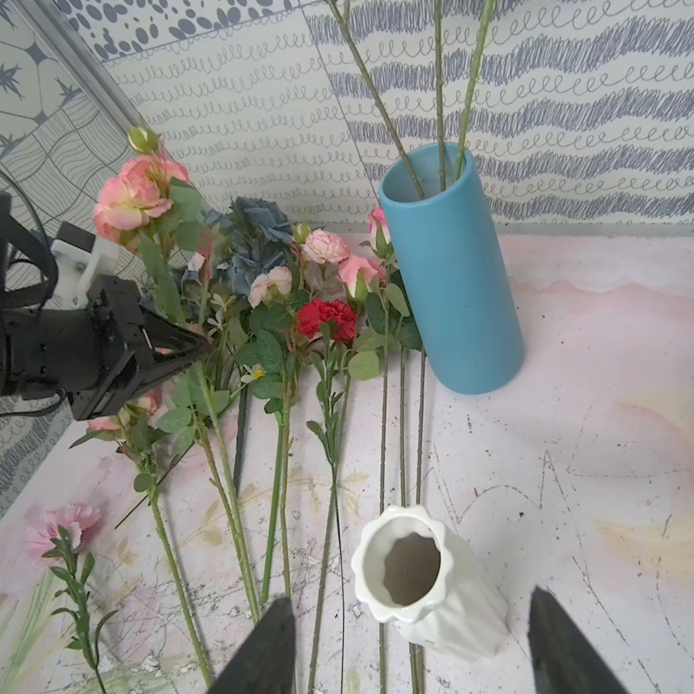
Question: How far forward must the end effector still travel before its fingertips draw level with the white vase at column 414, row 579, in millimetres? Answer in JSON.
Answer: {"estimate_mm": 105}

Question: How far forward must the end effector still travel before its fingertips draw level with the blue vase at column 444, row 239, in millimetres? Answer in JSON.
Answer: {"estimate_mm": 257}

Question: How far forward must the end effector still travel before its fingertips draw level with the red carnation, in millimetres? Answer in JSON.
Answer: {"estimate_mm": 416}

Question: Which way to the blue vase at column 444, row 239 from the tool tip, left or right? Answer in JSON.
Answer: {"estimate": "right"}

